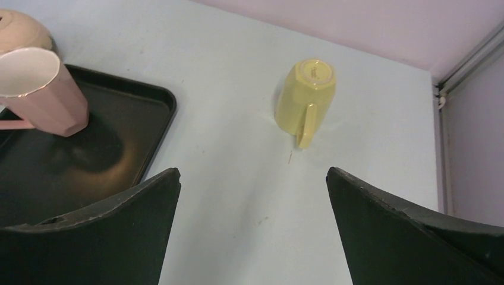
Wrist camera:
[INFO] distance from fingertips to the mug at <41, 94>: 31.0 centimeters
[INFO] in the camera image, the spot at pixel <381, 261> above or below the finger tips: below
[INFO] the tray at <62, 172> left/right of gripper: left
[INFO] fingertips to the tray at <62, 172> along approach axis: 11.8 centimeters
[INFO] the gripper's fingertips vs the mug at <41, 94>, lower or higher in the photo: lower
